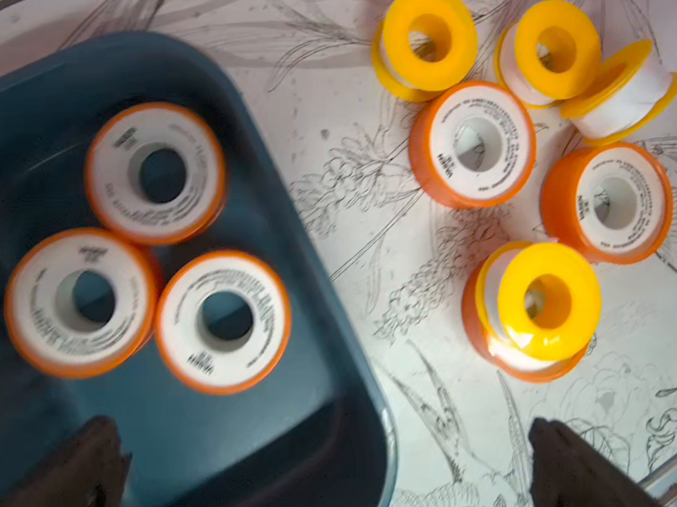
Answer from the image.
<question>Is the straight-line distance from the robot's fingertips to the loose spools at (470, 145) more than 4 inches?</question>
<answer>yes</answer>
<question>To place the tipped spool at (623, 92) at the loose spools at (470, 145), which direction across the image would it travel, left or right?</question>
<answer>left</answer>
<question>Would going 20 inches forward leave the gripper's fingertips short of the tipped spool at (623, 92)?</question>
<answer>no</answer>
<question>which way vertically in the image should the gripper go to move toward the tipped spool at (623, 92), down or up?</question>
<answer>up</answer>
